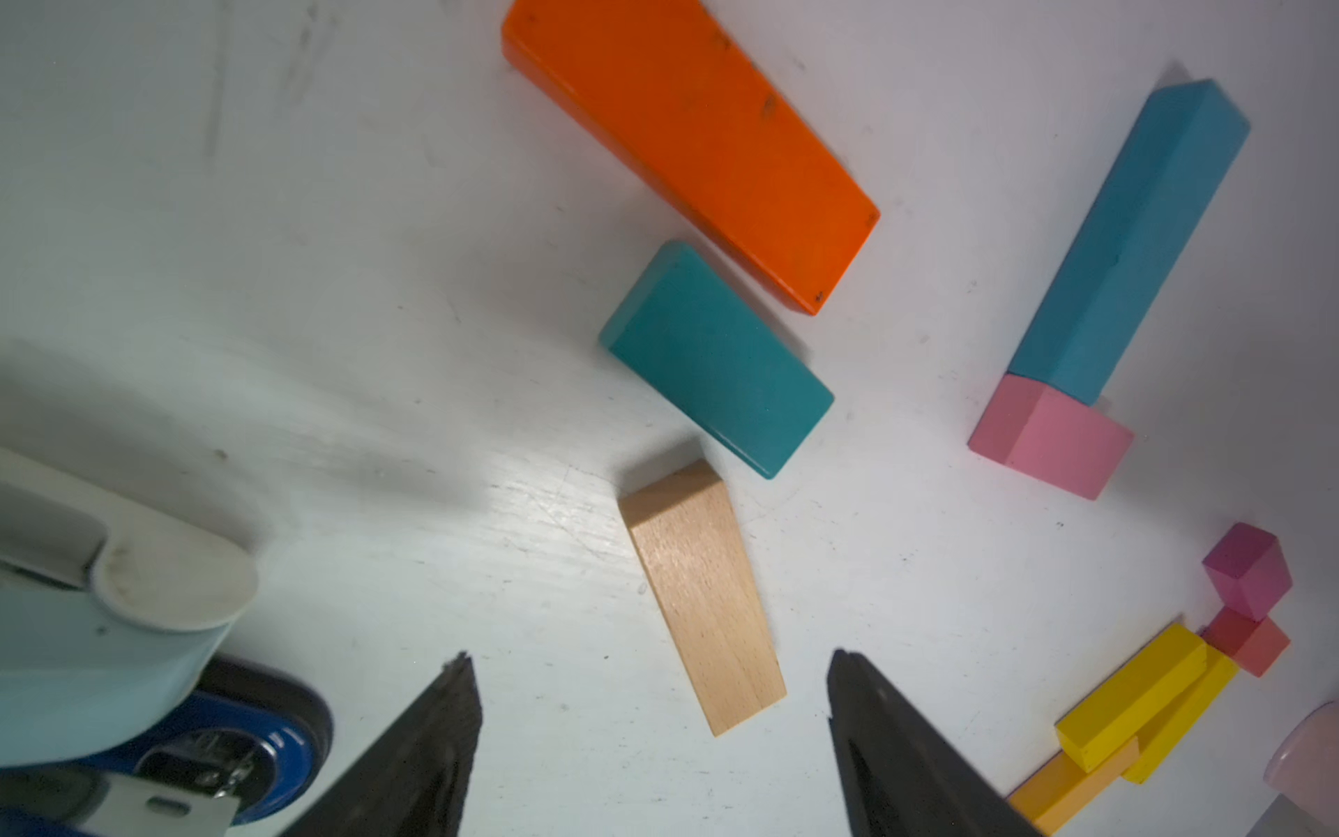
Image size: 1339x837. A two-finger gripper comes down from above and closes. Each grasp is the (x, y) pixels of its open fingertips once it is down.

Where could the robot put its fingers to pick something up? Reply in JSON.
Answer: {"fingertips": [[633, 638], [776, 562]]}

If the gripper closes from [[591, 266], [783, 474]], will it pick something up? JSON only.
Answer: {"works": true}

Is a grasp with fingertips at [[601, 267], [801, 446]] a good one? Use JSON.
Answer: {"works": true}

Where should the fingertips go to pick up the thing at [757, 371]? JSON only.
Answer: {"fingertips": [[616, 236], [809, 446]]}

